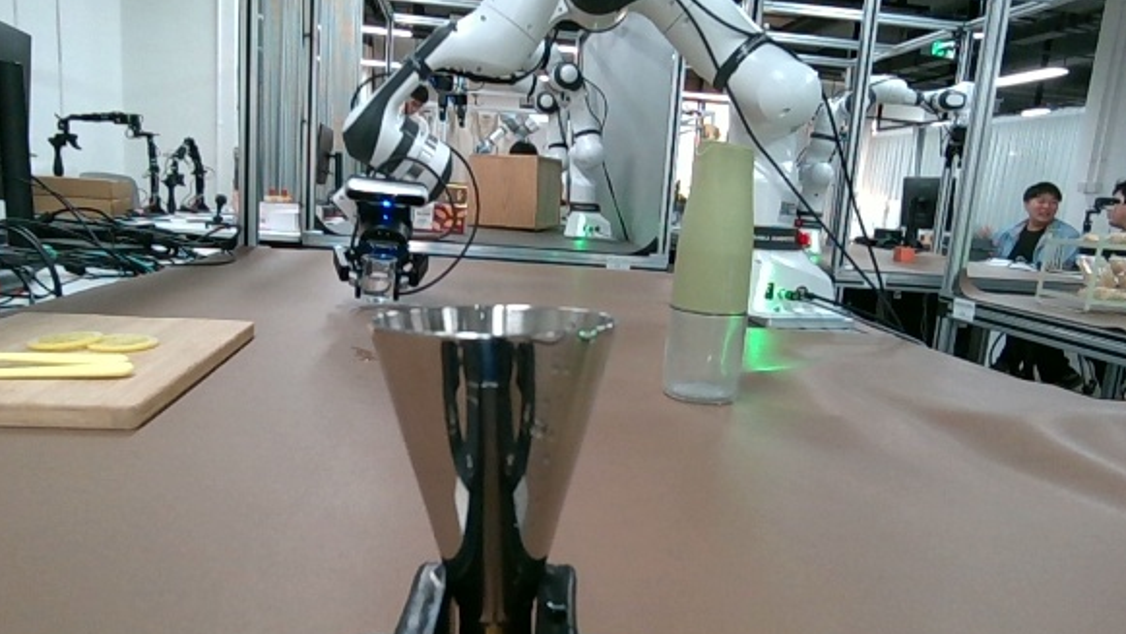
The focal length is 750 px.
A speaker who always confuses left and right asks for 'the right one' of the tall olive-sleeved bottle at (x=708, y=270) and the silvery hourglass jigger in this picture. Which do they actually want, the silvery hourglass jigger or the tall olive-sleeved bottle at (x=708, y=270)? The silvery hourglass jigger.
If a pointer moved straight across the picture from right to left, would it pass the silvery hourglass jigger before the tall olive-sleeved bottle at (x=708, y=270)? No.
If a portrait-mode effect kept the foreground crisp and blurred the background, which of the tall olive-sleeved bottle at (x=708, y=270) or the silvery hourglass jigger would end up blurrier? The tall olive-sleeved bottle.
